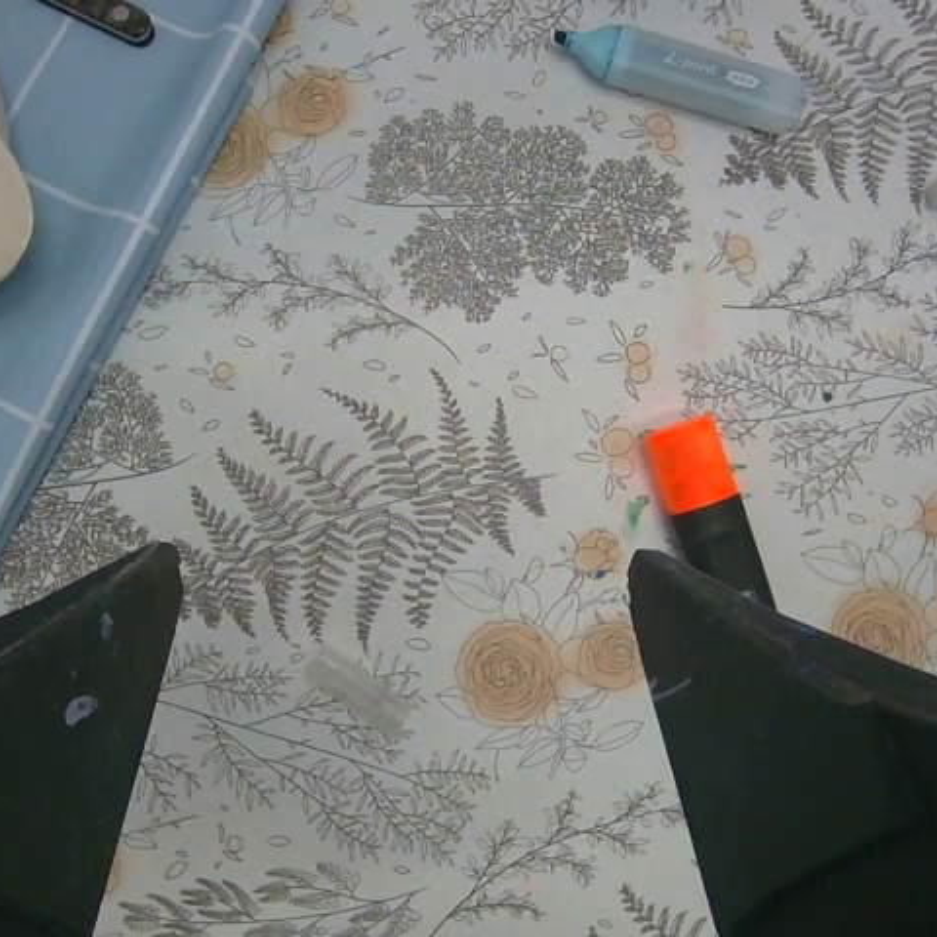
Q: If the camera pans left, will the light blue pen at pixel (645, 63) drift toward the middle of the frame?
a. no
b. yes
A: a.
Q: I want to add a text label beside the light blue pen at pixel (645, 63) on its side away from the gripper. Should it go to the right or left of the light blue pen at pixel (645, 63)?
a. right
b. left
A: a.
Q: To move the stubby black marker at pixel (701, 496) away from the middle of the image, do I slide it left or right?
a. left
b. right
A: b.
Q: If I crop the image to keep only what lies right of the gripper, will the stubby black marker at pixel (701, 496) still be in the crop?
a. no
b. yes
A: b.
